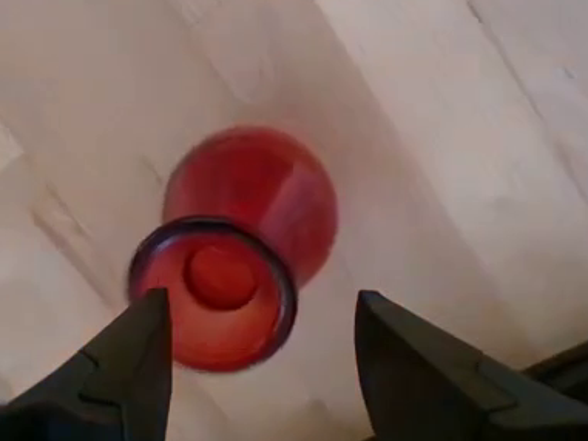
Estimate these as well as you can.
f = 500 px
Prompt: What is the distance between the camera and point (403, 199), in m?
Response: About 0.218 metres

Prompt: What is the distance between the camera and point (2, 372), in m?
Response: About 0.256 metres

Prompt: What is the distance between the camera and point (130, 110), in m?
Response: About 0.212 metres

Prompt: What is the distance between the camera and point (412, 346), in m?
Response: About 0.079 metres

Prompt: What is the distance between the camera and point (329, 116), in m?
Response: About 0.210 metres

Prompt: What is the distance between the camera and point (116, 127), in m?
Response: About 0.215 metres

